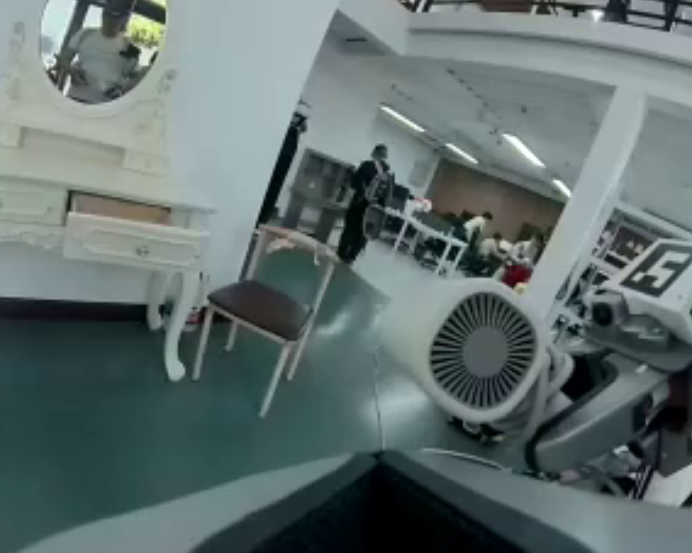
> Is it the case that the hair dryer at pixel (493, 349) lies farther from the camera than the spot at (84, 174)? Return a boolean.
false
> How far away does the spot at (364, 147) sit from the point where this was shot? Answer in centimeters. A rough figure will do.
The spot at (364, 147) sits about 487 cm away.
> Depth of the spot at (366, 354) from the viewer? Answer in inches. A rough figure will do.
Around 95 in.
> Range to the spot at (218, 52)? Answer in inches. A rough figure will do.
Somewhere near 54 in.
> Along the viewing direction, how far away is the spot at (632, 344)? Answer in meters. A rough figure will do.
Depth: 0.21 m.
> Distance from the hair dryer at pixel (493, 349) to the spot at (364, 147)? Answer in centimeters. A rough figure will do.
Somewhere around 504 cm.
